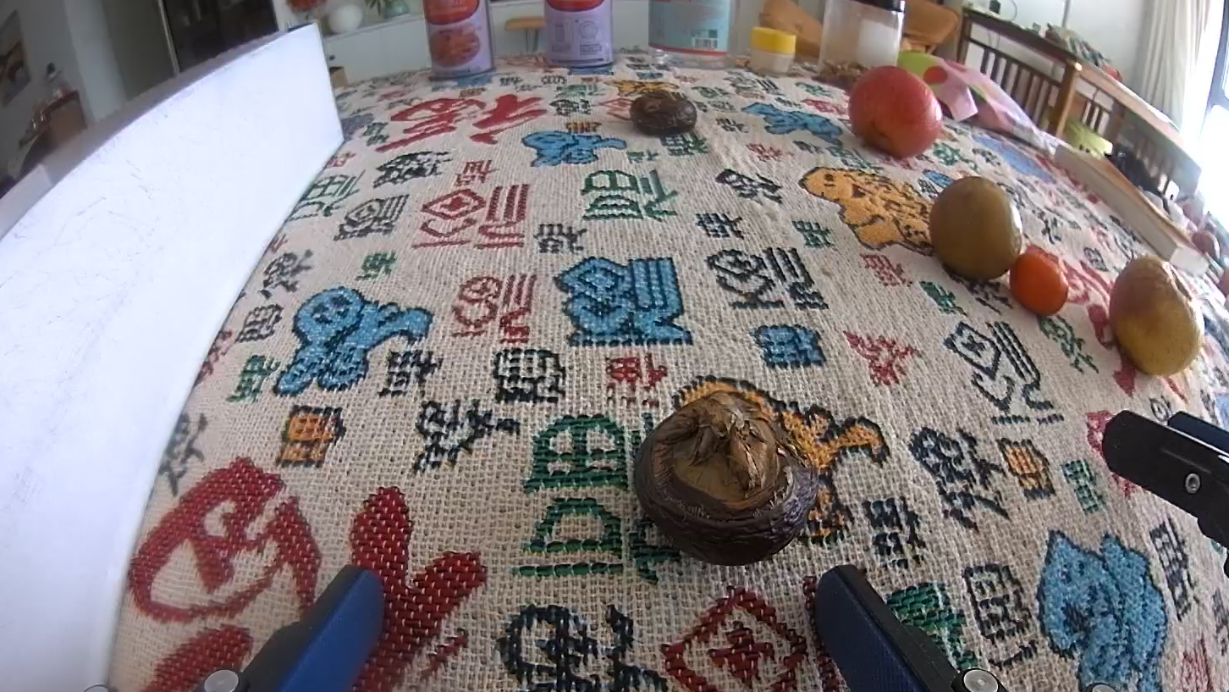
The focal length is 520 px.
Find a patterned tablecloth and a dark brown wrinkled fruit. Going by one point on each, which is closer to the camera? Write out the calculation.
Patterned tablecloth: at (517, 244), depth ≈ 20.3 cm
Dark brown wrinkled fruit: at (724, 477), depth ≈ 10.3 cm
Comparison: 10.3 < 20.3
Closer: dark brown wrinkled fruit
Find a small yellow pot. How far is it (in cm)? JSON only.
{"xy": [773, 49], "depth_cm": 39.2}
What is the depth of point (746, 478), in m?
0.100
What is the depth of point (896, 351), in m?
0.159
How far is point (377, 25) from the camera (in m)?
1.975
